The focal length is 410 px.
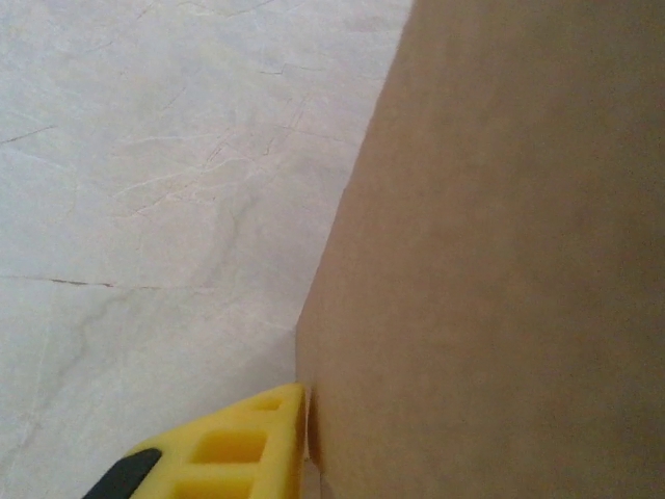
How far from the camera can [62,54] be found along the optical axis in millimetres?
161

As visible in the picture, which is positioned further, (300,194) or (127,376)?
(300,194)

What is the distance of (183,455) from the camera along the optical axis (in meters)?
0.06

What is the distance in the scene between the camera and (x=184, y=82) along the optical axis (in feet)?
0.56

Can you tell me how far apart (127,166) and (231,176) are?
0.123 feet

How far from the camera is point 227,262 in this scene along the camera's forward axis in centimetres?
14.5

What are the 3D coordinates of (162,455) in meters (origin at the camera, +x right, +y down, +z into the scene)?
(-0.025, 0.031, 0.061)

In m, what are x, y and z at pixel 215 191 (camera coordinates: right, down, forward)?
(-0.042, -0.022, 0.155)

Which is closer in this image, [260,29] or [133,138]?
[133,138]

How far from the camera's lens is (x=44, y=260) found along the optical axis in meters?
0.13

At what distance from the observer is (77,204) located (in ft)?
0.46

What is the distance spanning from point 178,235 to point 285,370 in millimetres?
60

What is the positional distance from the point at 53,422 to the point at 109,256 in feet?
0.17

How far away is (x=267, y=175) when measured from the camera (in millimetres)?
164

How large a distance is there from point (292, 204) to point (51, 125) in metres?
0.09

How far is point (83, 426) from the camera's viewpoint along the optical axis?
115mm

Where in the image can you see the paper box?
[499,260]

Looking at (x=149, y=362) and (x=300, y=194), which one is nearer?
(x=149, y=362)
